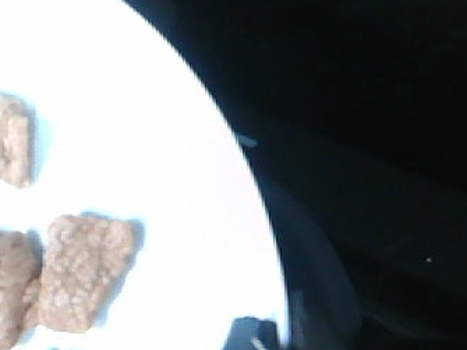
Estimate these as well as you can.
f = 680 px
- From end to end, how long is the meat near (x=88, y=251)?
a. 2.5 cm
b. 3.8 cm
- a
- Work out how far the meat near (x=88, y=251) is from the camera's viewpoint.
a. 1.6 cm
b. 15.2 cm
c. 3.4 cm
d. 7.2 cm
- b
